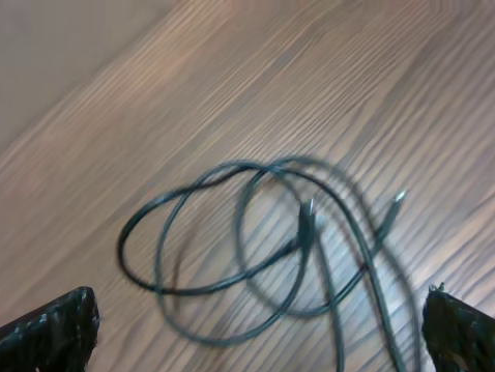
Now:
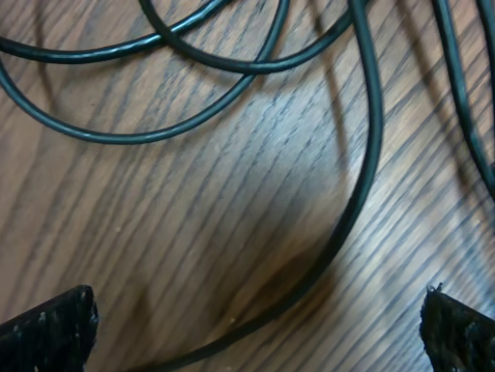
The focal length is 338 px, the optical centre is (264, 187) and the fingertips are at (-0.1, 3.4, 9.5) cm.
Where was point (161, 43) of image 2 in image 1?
[240, 279]
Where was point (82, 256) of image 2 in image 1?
out of view
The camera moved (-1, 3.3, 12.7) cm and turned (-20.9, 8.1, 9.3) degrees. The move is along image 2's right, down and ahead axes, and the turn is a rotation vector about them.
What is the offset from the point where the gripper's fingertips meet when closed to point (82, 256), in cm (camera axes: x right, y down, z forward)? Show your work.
Same point in image 1: out of view, so can't triangulate
Estimated depth ≈ 14.1 cm
Right of the camera = (x − centre x) × depth / focal length = (82 − 264) × 14.1 / 338 = -7.6 cm
Down from the camera = (y − centre y) × depth / focal length = (256 − 187) × 14.1 / 338 = 2.9 cm
Offset = (right, down, depth) − fingertips = (-7.6, 2.9, 14.1) − (-0.1, 3.4, 9.5) = (-7.5, -0.5, 4.6) cm
Would the fingertips close on that exact spot? no
